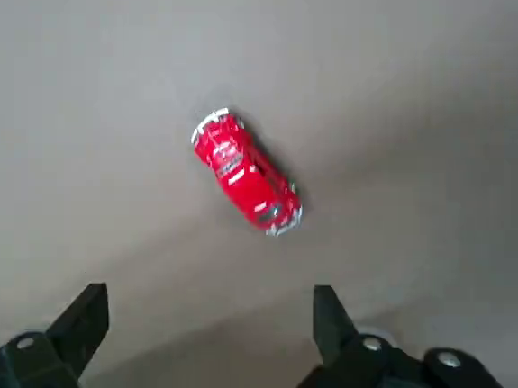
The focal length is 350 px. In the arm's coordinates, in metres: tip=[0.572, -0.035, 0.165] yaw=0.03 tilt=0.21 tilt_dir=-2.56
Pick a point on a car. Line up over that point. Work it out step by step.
Car: at (262, 194)
Spot straight below the gripper: (255, 198)
Error right in the picture ≈ 0.006 m
Error up in the picture ≈ 0.004 m
Picture right, in the arm's axes = (cos(yaw), sin(yaw)) = (cos(0.03), sin(0.03)) = (1.000, 0.030)
Picture up, in the arm's axes = (-sin(yaw), cos(yaw)) = (-0.030, 1.000)
Move = error right × picture right + error up × picture up = 0.006 × (1.000, 0.030) + 0.004 × (-0.030, 1.000) = (0.006, 0.004) m
Goal = tip + move = (0.572, -0.035) + (0.006, 0.004) = (0.578, -0.031) m
Distance to move = √(0.006² + 0.004²) = 0.007 m
Lined up to begin with (within 0.02 m)? 0.007 < 0.02, so yes
